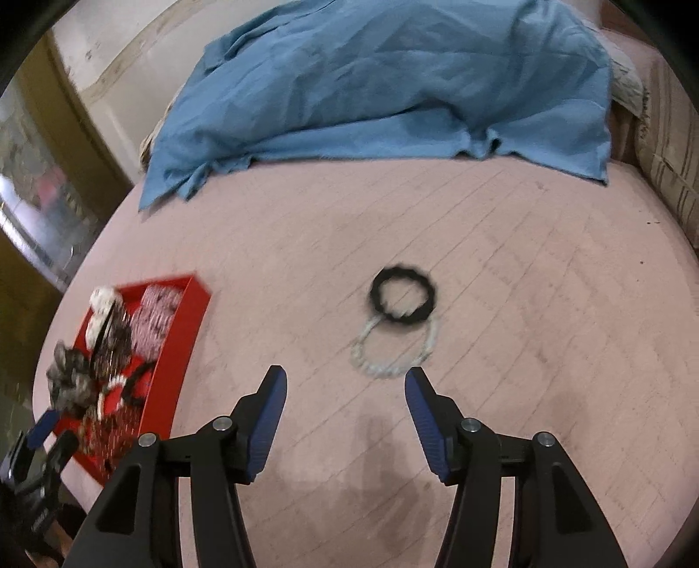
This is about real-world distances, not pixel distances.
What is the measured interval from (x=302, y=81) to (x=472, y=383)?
1.519ft

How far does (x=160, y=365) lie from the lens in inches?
7.26

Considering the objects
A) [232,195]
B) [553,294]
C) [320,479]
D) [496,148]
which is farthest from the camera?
[232,195]

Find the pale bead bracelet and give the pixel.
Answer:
(393, 350)

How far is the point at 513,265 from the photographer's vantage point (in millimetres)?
206

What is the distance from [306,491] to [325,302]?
0.15 m

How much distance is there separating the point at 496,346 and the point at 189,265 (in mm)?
350

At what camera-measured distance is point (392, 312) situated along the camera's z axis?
0.675 feet

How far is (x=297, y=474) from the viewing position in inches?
5.99

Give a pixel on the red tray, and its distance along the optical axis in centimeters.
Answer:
(184, 341), 22.0 centimeters

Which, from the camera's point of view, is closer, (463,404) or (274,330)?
(463,404)

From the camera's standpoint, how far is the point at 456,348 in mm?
181

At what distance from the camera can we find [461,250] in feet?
0.75

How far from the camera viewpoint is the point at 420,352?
0.19m

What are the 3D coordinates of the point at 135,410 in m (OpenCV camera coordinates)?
(-0.197, 0.102, 0.179)

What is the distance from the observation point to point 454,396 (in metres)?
0.16

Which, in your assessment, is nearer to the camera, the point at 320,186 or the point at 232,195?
the point at 320,186

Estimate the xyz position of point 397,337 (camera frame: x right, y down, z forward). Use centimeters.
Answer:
(3.9, 2.7, 19.8)

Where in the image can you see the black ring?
(402, 297)

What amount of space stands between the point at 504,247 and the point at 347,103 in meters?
0.33
